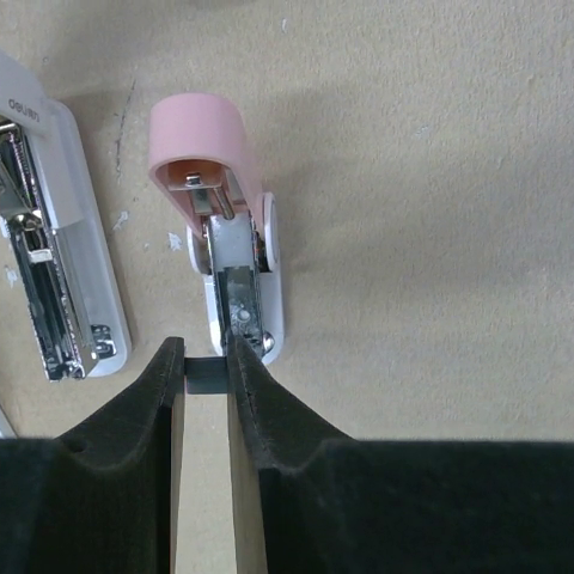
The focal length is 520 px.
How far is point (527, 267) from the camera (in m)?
0.17
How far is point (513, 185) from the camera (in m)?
0.17
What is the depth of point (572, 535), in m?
0.03
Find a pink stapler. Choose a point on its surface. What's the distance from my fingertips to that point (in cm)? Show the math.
Where the fingertips would meet: at (206, 348), depth: about 15.0 cm
Pink stapler: at (203, 166), depth: about 11.9 cm
Forward = object depth - fingertip depth = 11.9 - 15.0 = -3.1 cm
Right of the fingertips: about 0.0 cm
Down from the fingertips: about -4.5 cm
Total distance = sqrt(forward^2 + right^2 + down^2) = sqrt((-3.1)^2 + 0.0^2 + (-4.5)^2) = 5.5 cm
